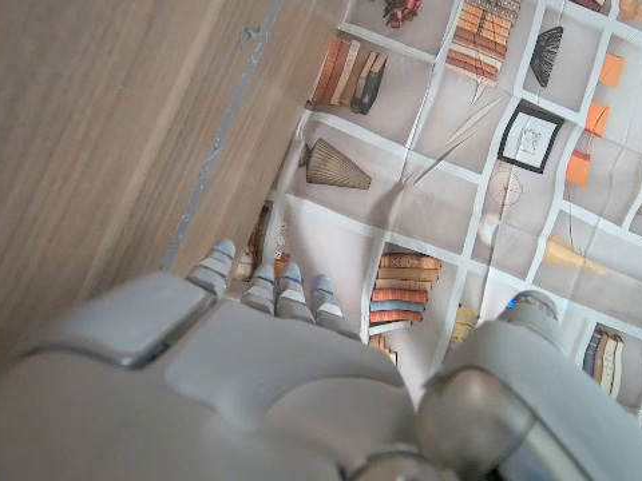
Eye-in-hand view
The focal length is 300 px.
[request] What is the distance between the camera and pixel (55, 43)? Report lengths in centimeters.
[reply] 11.5
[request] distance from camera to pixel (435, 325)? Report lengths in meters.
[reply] 0.530
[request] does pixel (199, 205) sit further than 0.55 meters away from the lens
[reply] No
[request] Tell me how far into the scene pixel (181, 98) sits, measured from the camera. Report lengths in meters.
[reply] 0.196
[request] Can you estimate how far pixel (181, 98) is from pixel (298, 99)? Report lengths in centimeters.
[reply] 31.6
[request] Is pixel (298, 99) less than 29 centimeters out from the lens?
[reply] No
